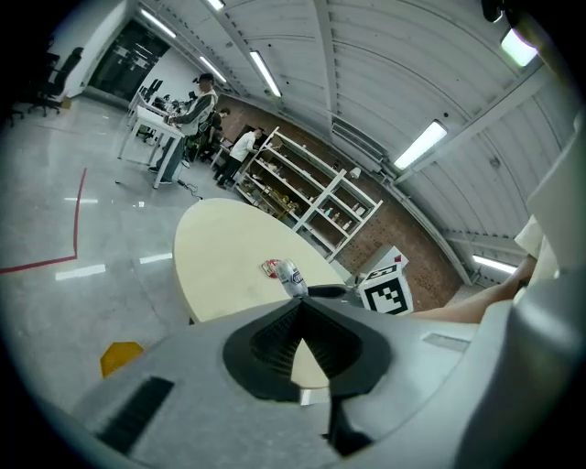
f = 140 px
In the actual world, the surface at 303,284 is how far from the surface at 317,195?
330cm.
Estimate the true distance between the surface at 199,234 and the surface at 310,225.
317cm.
From the camera, how far is the surface at 199,234?
36cm.
Taking 16cm as the threshold, is the surface at 210,237 beyond it from the camera? (yes/no)
Yes.
Is the surface at 303,284 nearer the camera than the surface at 282,104 is? (yes/no)
Yes.
What's the depth of the surface at 317,195 in this frame?
336cm.
Let me know the depth of the surface at 283,163.
353cm.
Tell me the distance between the camera and the surface at 310,225.
346cm.
